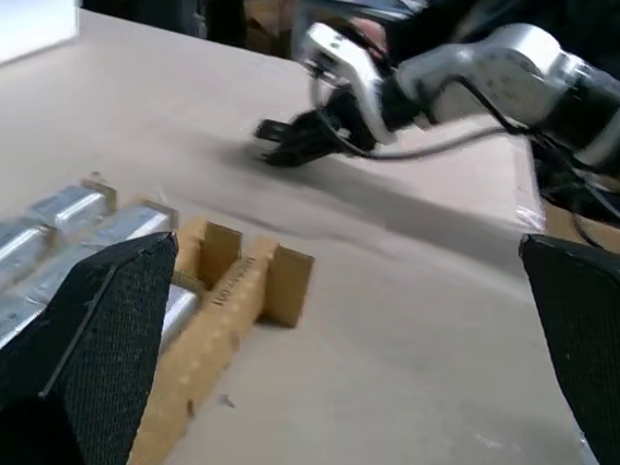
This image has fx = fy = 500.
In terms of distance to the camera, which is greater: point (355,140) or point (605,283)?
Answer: point (355,140)
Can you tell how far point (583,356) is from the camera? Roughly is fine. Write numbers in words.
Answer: three inches
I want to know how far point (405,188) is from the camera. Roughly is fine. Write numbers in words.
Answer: eighteen inches
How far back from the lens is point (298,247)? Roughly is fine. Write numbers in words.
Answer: fourteen inches
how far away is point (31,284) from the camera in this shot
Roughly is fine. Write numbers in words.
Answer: nine inches
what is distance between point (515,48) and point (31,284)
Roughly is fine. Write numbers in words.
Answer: thirteen inches
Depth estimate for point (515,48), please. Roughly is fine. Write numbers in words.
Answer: thirteen inches
